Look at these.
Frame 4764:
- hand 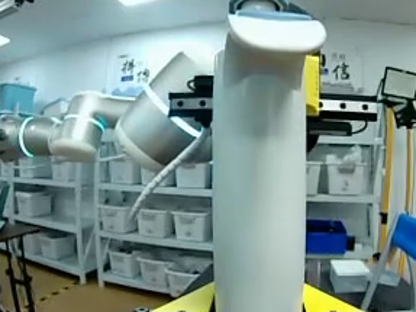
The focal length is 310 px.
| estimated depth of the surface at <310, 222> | 2.47 m |
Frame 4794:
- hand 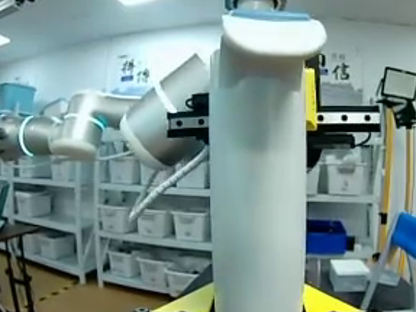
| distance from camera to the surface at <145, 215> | 2.44 m |
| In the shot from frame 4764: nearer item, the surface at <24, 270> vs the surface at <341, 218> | the surface at <24, 270> |
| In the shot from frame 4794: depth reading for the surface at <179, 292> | 2.19 m |
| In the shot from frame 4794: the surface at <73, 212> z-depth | 3.23 m |
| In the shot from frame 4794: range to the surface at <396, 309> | 0.59 m |
